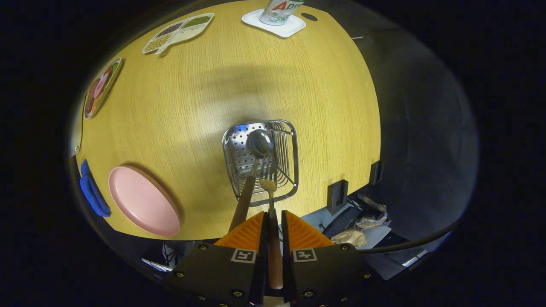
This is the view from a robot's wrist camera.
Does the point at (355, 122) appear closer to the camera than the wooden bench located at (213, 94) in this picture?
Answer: nope
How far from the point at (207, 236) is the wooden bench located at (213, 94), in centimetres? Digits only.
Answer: 35.7
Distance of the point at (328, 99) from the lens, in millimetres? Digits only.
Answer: 264
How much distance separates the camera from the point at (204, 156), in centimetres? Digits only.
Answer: 22.0
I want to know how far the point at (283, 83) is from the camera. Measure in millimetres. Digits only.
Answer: 226
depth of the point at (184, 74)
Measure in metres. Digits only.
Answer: 0.163
